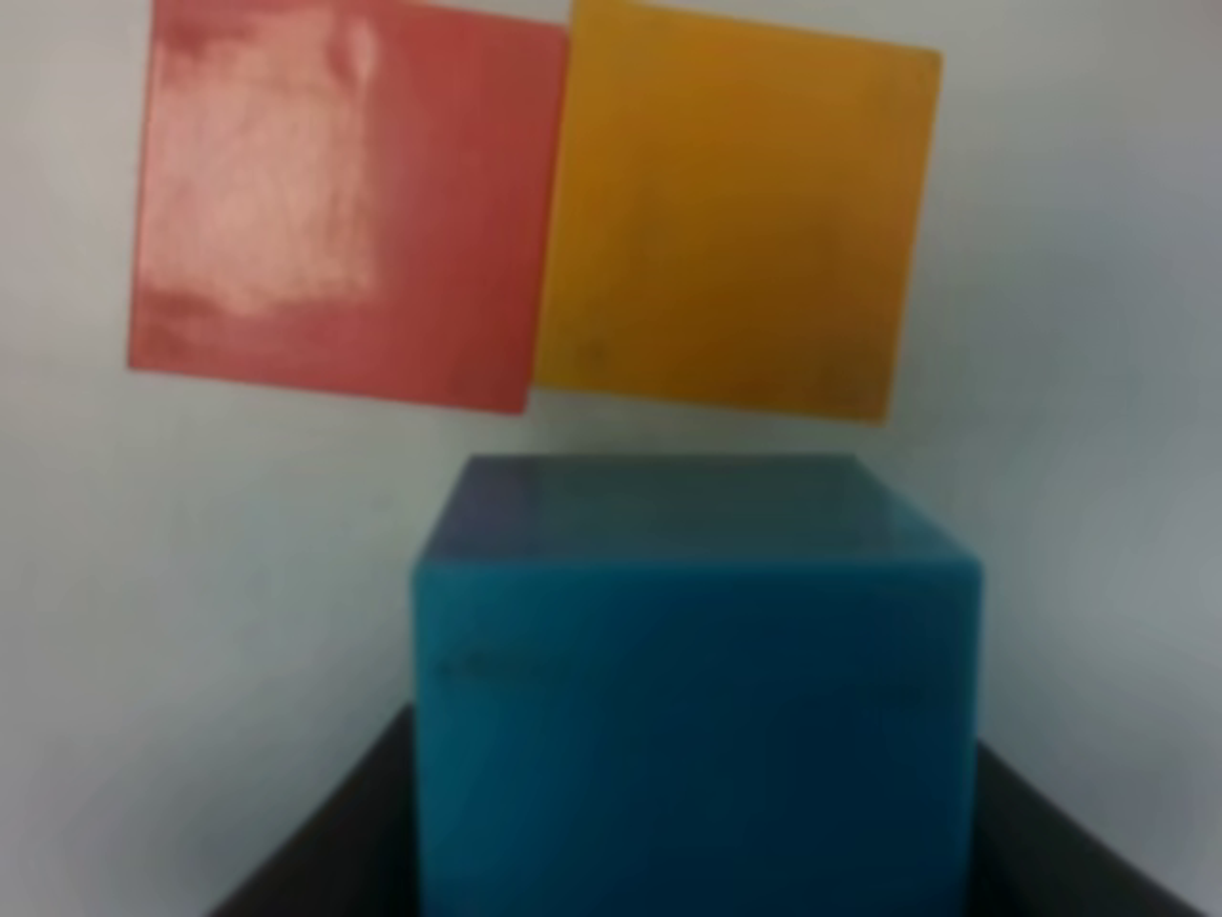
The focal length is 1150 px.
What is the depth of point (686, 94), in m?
0.123
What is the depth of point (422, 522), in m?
0.164
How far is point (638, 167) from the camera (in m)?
0.123
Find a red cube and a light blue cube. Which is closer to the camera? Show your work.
Red cube: at (346, 203), depth ≈ 12.0 cm
Light blue cube: at (697, 686), depth ≈ 8.7 cm
Comparison: 8.7 < 12.0
Closer to the camera: light blue cube
